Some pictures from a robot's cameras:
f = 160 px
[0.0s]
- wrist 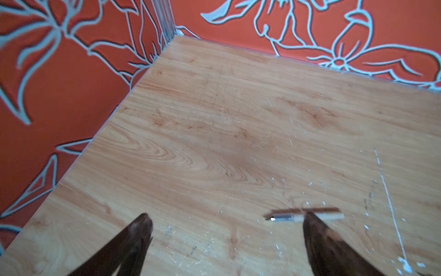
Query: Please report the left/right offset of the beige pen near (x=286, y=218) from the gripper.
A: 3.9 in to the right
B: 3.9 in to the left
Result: A
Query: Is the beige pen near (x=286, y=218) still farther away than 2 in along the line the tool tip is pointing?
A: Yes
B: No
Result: A
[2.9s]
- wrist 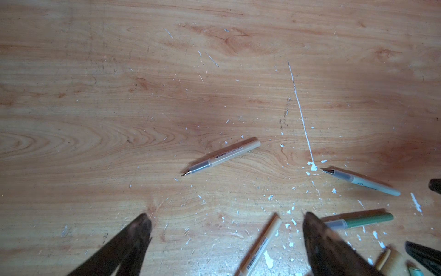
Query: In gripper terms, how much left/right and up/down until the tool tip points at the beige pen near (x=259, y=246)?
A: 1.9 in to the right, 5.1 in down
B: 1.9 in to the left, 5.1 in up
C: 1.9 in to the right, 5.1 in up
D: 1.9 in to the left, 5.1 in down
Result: A
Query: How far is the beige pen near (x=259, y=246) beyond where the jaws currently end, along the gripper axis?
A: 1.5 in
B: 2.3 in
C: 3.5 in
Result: B
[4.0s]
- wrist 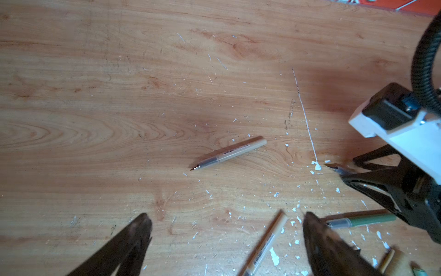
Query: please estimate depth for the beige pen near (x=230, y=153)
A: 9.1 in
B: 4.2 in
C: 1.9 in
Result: A
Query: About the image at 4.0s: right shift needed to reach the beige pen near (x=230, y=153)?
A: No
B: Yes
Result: B
